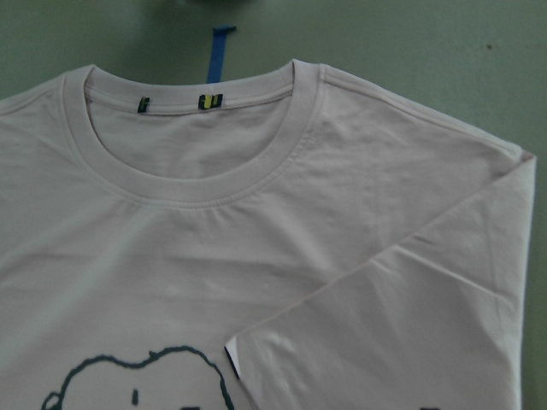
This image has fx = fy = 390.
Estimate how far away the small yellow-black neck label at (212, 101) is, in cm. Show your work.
Actual span ≈ 1.6 cm
Endpoints: (198, 102), (221, 101)
Span in the image = √((221 − 198)² + (102 − 101)²) = 23 px
Distance from the camera = focal length × actual span / span in the image = 390 × 1.6 / 23 = 27.1 cm
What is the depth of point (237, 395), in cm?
22.3
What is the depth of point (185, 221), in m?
0.256
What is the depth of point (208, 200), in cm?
25.8
